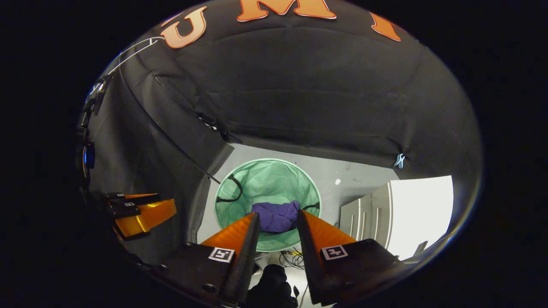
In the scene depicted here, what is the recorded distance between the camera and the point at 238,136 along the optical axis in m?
1.079

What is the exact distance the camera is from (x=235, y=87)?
62.5cm

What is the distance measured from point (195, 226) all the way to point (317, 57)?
1.373m

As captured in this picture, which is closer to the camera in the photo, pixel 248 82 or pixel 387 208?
pixel 387 208

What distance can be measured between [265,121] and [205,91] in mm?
448

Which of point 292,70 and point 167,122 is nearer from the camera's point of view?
point 292,70

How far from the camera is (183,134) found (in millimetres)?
723

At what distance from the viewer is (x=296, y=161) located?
115.1cm

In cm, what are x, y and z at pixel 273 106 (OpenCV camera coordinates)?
(-1.0, -32.9, 72.6)

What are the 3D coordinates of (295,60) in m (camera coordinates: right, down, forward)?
(0.085, -0.467, 0.442)

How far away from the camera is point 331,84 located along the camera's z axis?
525 millimetres

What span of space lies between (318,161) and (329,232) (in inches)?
42.65

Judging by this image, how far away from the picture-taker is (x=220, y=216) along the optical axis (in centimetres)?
42.5

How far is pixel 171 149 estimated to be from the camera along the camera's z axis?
2.400 ft

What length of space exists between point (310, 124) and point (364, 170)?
0.685m

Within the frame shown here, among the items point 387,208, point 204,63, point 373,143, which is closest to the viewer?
point 387,208

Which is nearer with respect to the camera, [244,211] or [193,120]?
[244,211]

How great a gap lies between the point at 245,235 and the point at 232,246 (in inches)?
0.81

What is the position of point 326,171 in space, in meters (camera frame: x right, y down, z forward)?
(0.413, 0.126, 1.067)

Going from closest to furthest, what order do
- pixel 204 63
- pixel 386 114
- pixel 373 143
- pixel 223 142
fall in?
pixel 204 63 → pixel 386 114 → pixel 373 143 → pixel 223 142

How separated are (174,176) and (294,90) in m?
0.964

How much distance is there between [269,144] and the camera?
1.111 meters

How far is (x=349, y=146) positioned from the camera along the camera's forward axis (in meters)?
0.924
